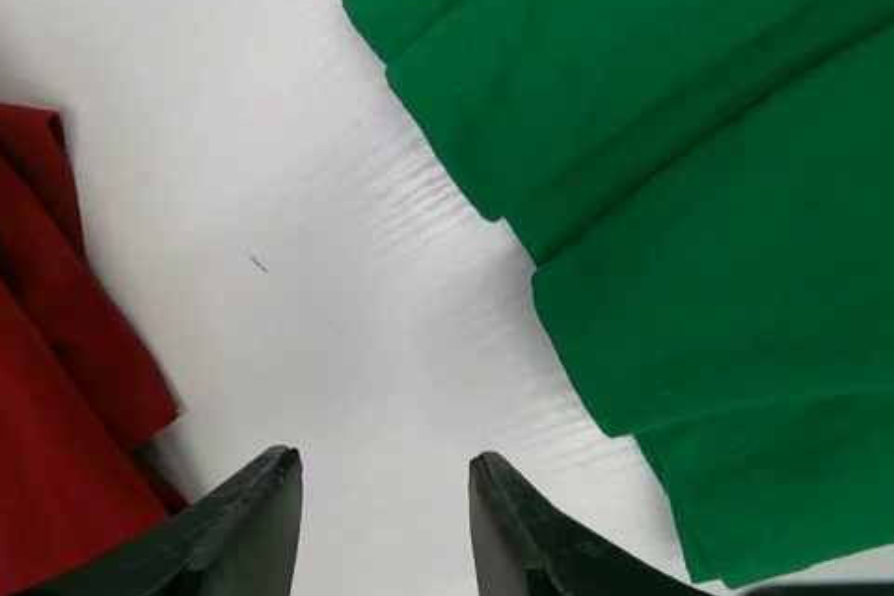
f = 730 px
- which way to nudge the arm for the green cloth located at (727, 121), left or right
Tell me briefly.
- Relative to my fingers, the green cloth located at (727, 121) is on my right.
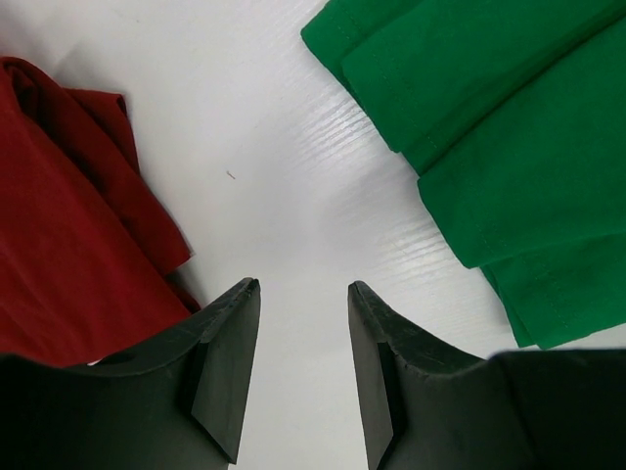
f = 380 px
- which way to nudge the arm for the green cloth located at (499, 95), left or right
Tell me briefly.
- Relative to my fingers, the green cloth located at (499, 95) is on my right.
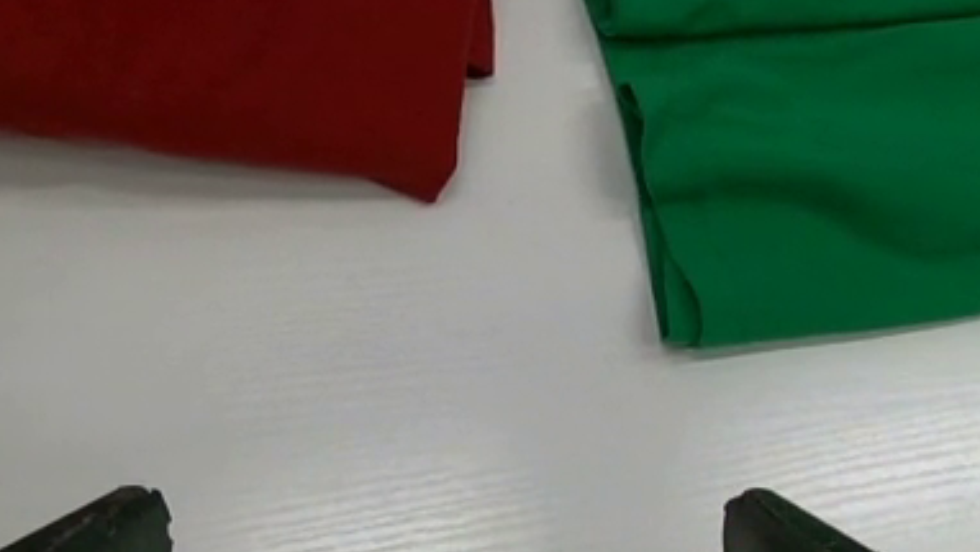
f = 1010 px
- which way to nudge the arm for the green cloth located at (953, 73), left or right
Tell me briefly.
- Relative to my fingers, the green cloth located at (953, 73) is on my right.
